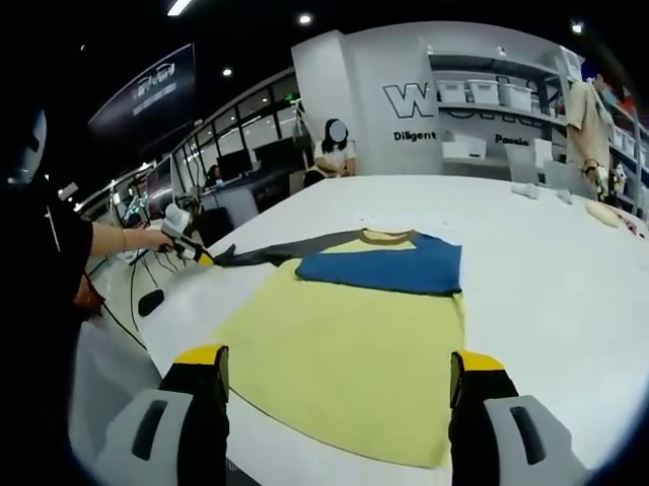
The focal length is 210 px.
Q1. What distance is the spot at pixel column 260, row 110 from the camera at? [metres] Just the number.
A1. 3.24

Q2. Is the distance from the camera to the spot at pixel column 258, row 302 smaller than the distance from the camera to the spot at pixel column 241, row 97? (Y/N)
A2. Y

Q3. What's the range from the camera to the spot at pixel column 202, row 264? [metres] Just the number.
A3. 0.51

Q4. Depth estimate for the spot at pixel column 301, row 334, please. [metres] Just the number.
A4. 0.28

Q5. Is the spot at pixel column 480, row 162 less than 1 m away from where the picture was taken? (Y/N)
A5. N

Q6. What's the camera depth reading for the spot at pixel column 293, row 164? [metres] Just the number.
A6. 2.72

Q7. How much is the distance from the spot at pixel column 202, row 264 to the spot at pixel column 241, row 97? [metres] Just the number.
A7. 4.13

